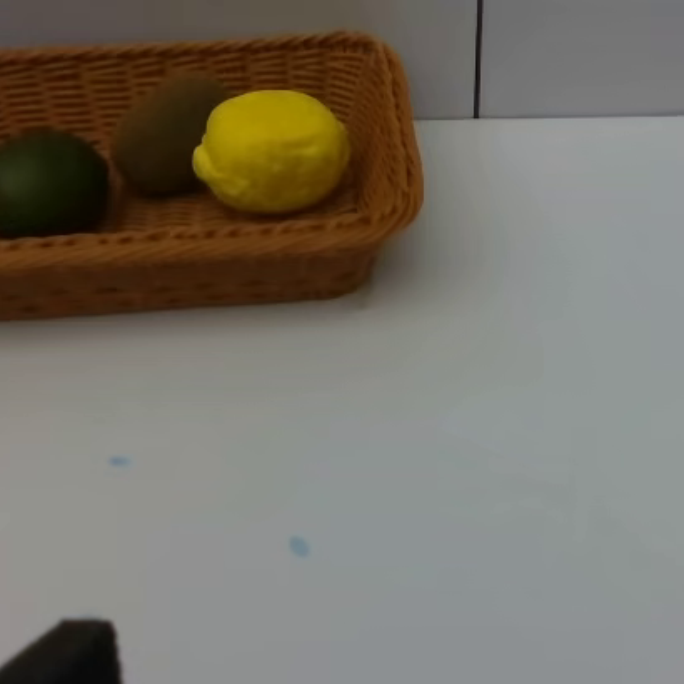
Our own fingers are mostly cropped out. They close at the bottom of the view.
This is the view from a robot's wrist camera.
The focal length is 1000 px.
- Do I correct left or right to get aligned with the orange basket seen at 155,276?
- Should be left.
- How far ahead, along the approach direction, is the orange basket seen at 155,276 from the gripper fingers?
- Roughly 40 cm ahead of the tips.
